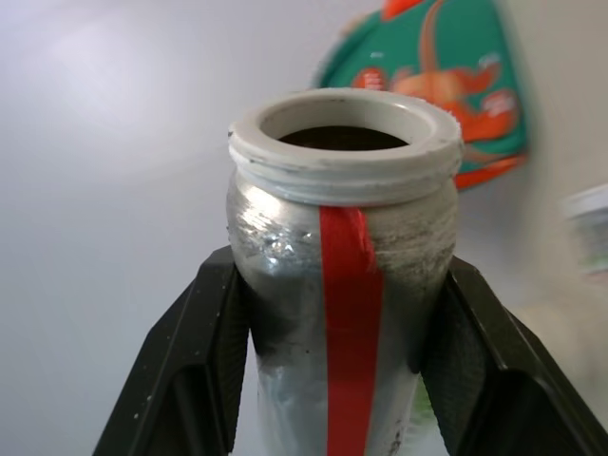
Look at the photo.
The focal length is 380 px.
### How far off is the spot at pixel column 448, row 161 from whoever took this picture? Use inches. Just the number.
2.4

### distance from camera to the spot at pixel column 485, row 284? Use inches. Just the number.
2.9

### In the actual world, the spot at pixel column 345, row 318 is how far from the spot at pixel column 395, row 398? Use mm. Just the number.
31

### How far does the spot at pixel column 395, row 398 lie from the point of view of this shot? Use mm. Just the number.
82

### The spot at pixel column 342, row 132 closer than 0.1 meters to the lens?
yes

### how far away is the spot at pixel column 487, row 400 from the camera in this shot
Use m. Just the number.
0.062

